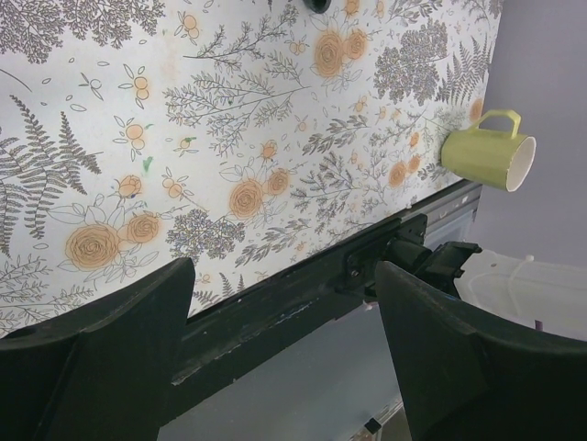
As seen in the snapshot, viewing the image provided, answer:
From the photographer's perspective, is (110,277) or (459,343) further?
(110,277)

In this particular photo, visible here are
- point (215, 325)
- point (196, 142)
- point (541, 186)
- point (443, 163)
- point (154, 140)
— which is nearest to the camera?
point (154, 140)

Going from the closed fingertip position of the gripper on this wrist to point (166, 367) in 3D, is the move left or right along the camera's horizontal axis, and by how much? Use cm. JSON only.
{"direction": "left", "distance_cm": 3.8}

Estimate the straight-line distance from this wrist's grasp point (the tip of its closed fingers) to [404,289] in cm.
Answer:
5.3

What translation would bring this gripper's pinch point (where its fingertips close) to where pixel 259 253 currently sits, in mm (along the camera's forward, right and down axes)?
(259, -29, 15)

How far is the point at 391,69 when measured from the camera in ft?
1.44

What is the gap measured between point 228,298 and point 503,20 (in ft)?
1.98

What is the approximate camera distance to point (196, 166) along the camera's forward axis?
1.058ft

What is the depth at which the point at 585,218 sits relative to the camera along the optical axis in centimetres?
59.5

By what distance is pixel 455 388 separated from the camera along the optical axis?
0.08m

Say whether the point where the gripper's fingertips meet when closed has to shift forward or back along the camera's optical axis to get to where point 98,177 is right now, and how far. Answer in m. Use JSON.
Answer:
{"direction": "forward", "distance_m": 0.125}

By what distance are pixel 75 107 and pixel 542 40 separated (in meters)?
0.66

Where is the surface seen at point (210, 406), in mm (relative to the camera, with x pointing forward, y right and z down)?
(449, -95, 229)

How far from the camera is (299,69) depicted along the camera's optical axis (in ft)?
1.16

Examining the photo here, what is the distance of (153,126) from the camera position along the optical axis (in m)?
0.29

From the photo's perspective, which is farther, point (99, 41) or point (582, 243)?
point (582, 243)

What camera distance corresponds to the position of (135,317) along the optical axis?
0.09 m

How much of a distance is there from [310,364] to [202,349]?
22.0 centimetres

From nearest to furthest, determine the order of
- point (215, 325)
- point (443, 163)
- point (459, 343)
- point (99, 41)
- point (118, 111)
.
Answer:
point (459, 343) → point (99, 41) → point (118, 111) → point (215, 325) → point (443, 163)

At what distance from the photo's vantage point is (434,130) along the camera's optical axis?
547mm

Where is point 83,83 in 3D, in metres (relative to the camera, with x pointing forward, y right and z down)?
(0.246, -0.141, -0.097)

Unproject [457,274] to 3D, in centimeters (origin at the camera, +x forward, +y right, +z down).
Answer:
(44.6, 21.3, 6.3)

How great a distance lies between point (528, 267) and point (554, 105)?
0.35m

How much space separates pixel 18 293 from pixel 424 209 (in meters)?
0.56

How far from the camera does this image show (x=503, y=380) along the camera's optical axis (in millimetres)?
62

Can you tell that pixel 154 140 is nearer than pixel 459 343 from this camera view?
No

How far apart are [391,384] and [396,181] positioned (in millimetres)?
514
